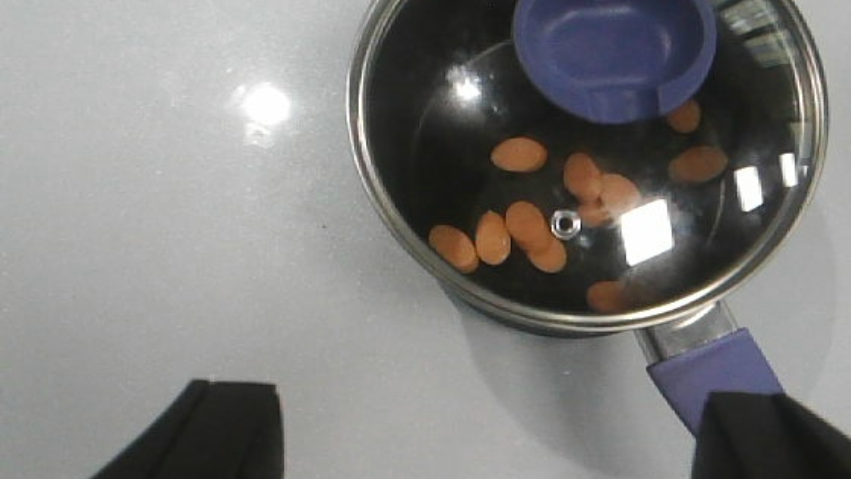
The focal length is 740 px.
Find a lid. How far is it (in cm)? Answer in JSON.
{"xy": [566, 221], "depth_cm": 33.6}
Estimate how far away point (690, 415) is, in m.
0.25
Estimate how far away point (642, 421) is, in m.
0.33
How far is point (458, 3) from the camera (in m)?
0.31
